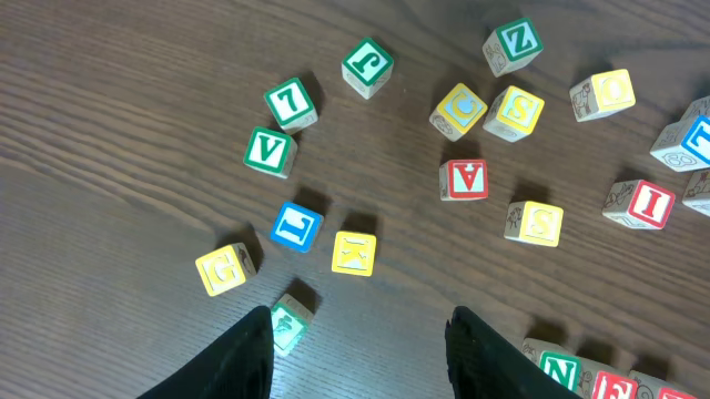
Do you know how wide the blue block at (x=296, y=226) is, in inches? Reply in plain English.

The width of the blue block at (x=296, y=226) is 1.2 inches.

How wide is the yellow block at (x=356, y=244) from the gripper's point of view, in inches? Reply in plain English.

The physical width of the yellow block at (x=356, y=244) comes out to 1.2 inches.

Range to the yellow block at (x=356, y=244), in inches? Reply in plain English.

The picture puts the yellow block at (x=356, y=244) at a depth of 10.5 inches.

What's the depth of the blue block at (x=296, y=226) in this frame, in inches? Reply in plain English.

Along the camera's viewing axis, the blue block at (x=296, y=226) is 10.5 inches out.

